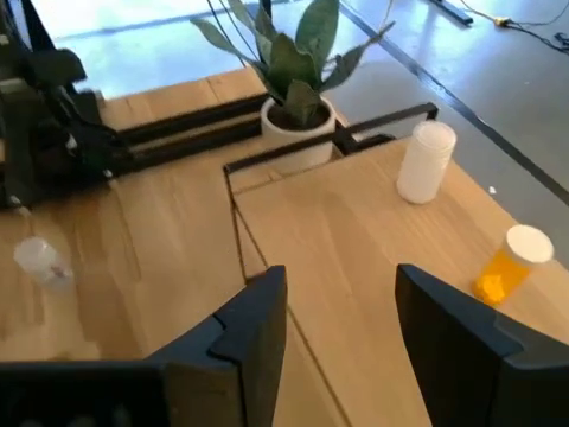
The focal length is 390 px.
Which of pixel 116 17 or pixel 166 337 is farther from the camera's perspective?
pixel 116 17

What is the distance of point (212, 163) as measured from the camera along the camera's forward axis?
55.1 cm

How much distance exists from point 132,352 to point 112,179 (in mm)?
241

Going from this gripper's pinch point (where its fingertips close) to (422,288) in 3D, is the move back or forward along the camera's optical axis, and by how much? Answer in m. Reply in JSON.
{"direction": "back", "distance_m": 0.023}

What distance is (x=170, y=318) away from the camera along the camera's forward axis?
406 mm

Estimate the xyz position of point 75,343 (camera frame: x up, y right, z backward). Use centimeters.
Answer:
(-12.9, -20.6, -39.1)

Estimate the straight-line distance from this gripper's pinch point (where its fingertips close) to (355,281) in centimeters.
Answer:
16.1

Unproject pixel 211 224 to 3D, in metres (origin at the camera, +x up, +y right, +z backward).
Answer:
(-0.014, -0.089, -0.483)

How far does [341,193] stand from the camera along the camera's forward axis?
314 millimetres

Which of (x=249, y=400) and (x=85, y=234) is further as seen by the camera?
(x=85, y=234)

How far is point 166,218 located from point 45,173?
15.9 cm

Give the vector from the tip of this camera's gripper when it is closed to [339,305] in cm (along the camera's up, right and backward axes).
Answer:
(-4.2, 1.9, -14.5)

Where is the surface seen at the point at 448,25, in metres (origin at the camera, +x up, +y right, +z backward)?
(1.306, 1.141, -2.572)

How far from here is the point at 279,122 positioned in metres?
0.510

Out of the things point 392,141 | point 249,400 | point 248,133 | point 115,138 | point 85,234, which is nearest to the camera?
point 249,400

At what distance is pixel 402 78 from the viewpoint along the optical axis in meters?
2.163

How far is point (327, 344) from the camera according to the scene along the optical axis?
0.776 ft

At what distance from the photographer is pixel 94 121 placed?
0.560 m

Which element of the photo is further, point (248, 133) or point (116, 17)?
point (116, 17)

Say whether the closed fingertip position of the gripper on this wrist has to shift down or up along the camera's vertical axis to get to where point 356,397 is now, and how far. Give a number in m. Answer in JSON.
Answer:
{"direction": "down", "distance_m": 0.087}

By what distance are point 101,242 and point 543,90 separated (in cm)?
249.8

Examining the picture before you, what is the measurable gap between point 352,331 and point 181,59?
2.340 meters

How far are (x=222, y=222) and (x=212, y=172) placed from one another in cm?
8.9

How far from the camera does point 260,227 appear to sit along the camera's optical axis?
11.58 inches

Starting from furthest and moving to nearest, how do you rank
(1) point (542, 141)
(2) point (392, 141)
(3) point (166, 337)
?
1. (1) point (542, 141)
2. (3) point (166, 337)
3. (2) point (392, 141)

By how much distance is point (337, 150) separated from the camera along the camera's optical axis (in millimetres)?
557

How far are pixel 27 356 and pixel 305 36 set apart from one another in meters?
0.444
